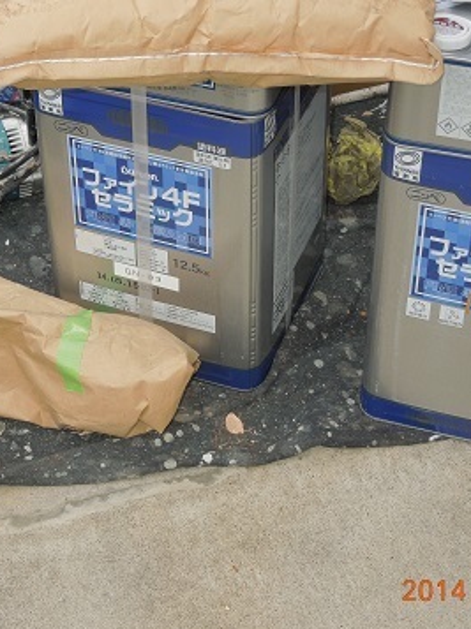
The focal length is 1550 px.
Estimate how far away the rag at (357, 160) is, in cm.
186.8
